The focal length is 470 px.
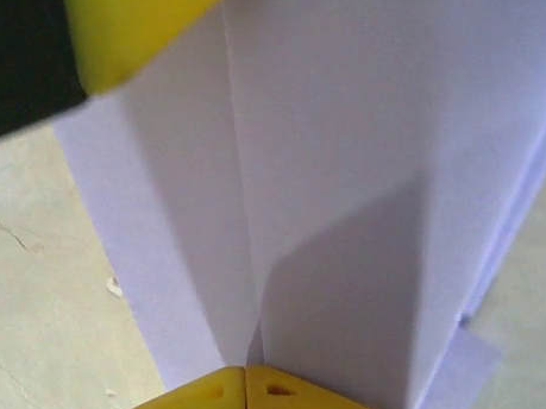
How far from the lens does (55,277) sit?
0.395 feet

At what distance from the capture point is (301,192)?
7.1 centimetres

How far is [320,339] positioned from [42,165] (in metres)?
0.080

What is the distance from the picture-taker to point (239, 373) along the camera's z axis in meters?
0.087

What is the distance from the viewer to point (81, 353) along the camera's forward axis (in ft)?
0.402

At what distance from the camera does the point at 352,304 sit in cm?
7.2

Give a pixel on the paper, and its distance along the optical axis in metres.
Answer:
[363, 169], 0.066 metres

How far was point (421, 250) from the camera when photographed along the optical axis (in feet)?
0.213

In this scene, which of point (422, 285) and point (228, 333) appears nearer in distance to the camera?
point (422, 285)

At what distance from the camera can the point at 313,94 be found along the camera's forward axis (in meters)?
0.066

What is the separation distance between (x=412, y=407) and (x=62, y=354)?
99 mm

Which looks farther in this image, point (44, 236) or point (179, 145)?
point (44, 236)

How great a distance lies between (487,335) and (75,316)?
0.098 meters

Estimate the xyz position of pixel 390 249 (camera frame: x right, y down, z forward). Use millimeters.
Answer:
(16, 6, 67)

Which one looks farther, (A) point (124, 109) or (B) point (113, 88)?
(A) point (124, 109)

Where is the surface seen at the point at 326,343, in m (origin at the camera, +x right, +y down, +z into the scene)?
(0.009, 0.023, 0.076)

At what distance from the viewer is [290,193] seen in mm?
72
